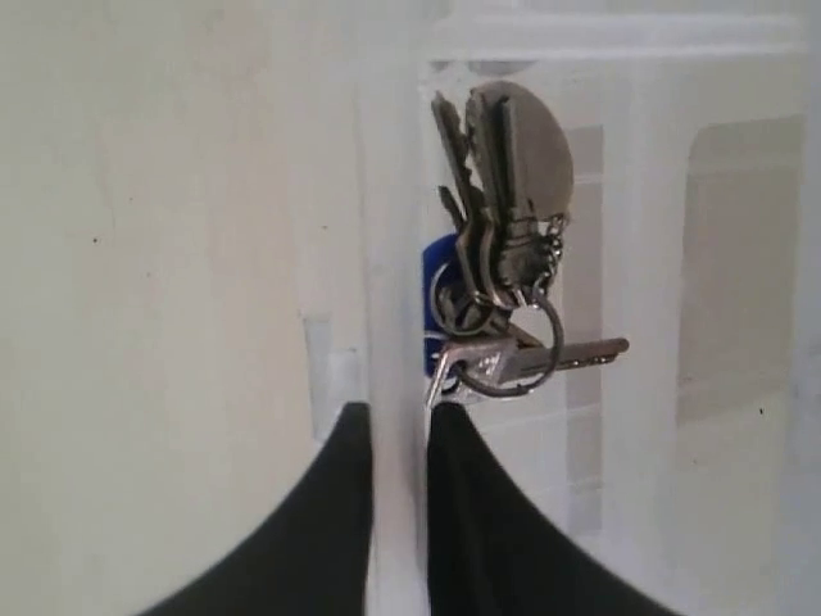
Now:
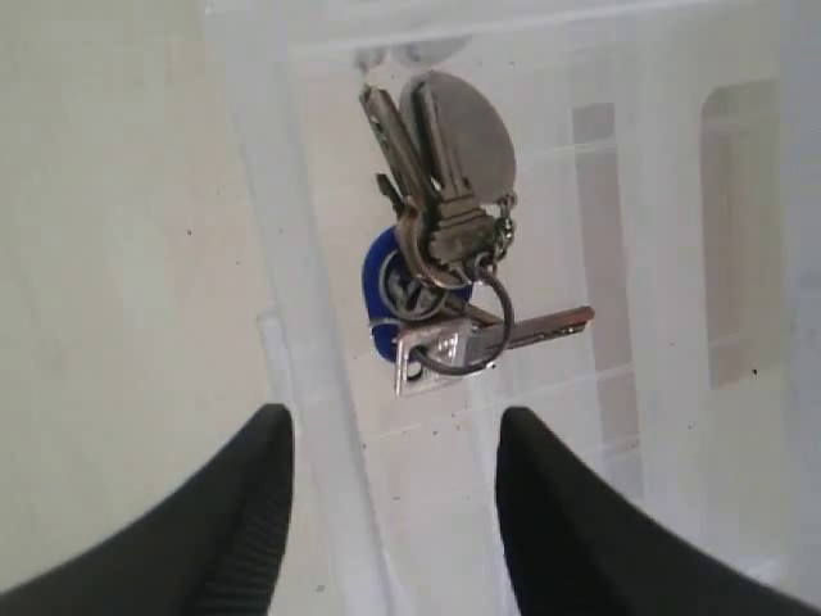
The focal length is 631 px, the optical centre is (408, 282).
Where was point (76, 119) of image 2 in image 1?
out of view
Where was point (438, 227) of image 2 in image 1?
moved
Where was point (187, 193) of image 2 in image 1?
[90, 199]
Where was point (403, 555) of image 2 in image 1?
hidden
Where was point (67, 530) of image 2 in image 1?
out of view
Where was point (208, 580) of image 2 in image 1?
on the gripper
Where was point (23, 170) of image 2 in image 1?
out of view
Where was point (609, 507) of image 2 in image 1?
on the gripper
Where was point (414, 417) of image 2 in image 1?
hidden
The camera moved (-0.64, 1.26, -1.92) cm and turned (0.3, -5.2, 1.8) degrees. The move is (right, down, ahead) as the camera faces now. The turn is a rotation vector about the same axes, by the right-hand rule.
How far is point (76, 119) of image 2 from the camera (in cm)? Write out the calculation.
Same point in image 1: out of view, so can't triangulate
Depth ~ 27.8 cm
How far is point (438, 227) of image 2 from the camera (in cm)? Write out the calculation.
Same point in image 1: it moved, so can't triangulate
Depth ~ 16.9 cm
